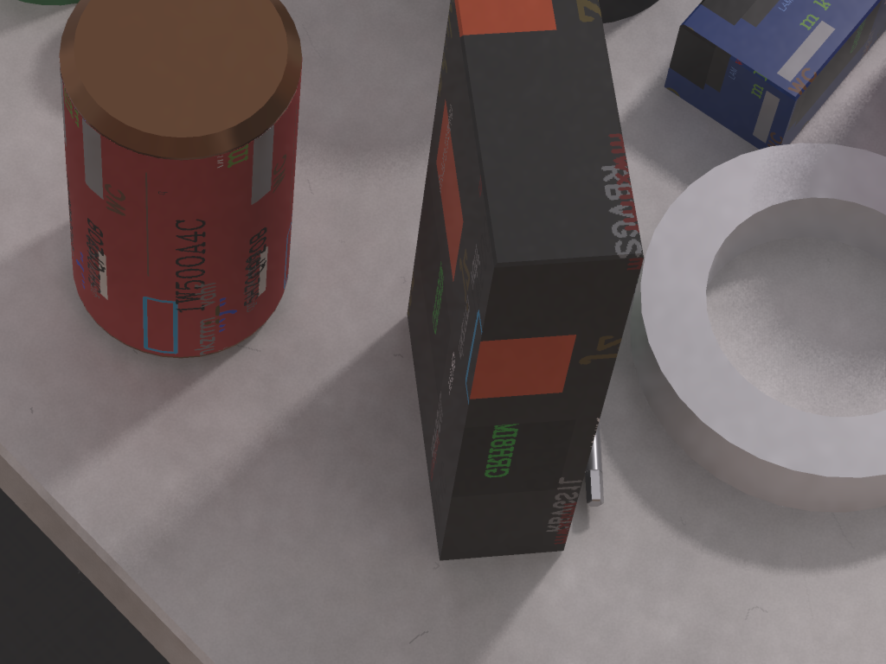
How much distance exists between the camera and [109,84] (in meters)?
0.799

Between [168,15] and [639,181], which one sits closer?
[168,15]

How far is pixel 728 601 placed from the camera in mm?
874

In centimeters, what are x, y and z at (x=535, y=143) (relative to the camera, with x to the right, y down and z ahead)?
(2.3, -4.7, 73.8)

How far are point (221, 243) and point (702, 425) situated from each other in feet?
0.503

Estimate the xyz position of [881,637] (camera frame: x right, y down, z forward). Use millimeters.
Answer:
(129, 90, 873)

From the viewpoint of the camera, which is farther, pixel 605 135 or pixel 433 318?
pixel 433 318

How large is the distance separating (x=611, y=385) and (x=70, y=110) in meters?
0.197

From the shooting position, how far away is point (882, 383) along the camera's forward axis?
91.4 cm

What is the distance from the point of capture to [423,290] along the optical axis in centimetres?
86.6

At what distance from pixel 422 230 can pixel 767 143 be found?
0.143 m

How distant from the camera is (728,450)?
2.877ft

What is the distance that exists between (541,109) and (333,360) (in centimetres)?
18.2

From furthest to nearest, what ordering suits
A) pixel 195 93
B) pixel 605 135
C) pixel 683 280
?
pixel 683 280 > pixel 195 93 > pixel 605 135

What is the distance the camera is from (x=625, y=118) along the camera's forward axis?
0.953m

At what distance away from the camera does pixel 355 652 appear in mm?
858

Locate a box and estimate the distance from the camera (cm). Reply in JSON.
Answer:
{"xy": [519, 271], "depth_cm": 72.4}

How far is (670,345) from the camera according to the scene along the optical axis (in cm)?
88.7
